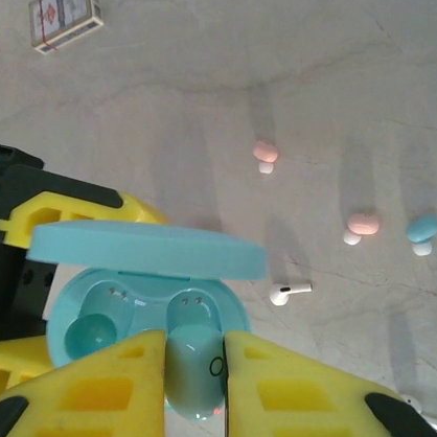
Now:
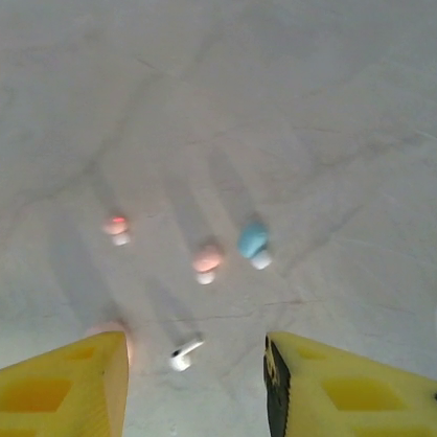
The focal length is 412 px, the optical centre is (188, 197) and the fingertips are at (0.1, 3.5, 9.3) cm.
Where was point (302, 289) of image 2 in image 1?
out of view
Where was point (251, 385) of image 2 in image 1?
[346, 341]
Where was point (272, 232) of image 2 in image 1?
out of view
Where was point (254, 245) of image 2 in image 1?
[425, 234]
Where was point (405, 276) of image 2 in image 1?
out of view
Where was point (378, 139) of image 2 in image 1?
out of view
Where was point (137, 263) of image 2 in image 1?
[268, 196]
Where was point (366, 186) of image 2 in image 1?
out of view
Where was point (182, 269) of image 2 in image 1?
[321, 221]
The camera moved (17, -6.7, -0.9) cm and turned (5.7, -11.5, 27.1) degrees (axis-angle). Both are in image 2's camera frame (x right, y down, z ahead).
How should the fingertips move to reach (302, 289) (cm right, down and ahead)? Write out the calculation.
Match in image 1: out of view, so can't triangulate
Estimated depth: about 24.0 cm
Right of the camera = (x - centre x) * depth / focal length = (302 - 188) * 24.0 / 412 = 6.6 cm
Down from the camera = (y - centre y) * depth / focal length = (289 - 197) * 24.0 / 412 = 5.4 cm
Offset = (right, down, depth) - fingertips = (6.6, 5.4, 24.0) - (0.1, 3.5, 9.3) = (6.5, 1.9, 14.7) cm
Between the fingers? no
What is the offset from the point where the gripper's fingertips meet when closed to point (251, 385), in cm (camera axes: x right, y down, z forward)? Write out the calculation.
Match in image 1: (346, 341)
Lens distortion: small
With the camera's turn undone = (346, 341) rotated by (-5.7, 11.5, -27.1) degrees = (524, 284)
Parallax in x = 524 - 251 = 273 px
Pixels from centre = 524 - 188 = 336 px
Depth = (focal length * move right - pixels from centre * move ahead) / parallax = (412 * 17 - 336 * (-0.9)) / 273 = (7004 - (-302.4)) / 273 = 7306.4 / 273 = 26.8 cm
Right of the camera = (x - centre x) * depth / focal length = (251 - 188) * 26.8 / 412 = 4.1 cm
Down from the camera = (y - centre y) * depth / focal length = (385 - 197) * 26.8 / 412 = 12.2 cm
Offset = (right, down, depth) - fingertips = (4.1, 12.2, 26.8) - (0.1, 3.5, 9.3) = (4.0, 8.7, 17.5) cm
Between the fingers? no
